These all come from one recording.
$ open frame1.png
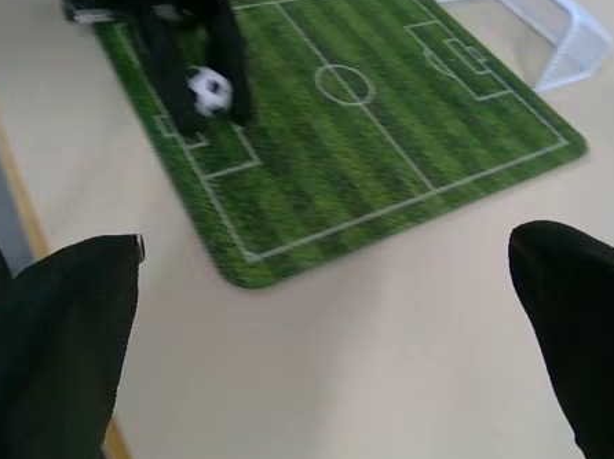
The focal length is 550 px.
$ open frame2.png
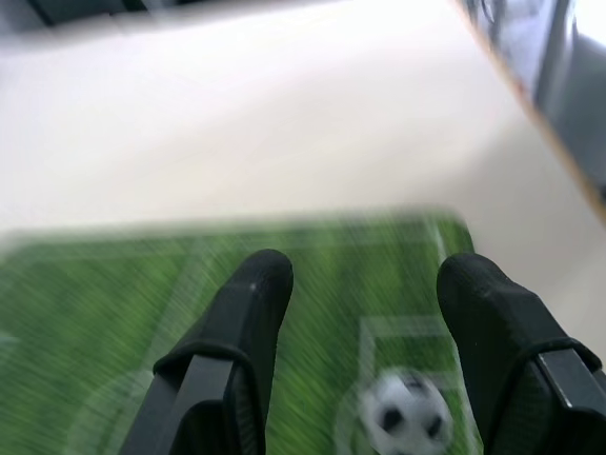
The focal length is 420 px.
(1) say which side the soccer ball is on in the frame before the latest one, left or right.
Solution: left
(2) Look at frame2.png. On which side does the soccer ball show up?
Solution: right
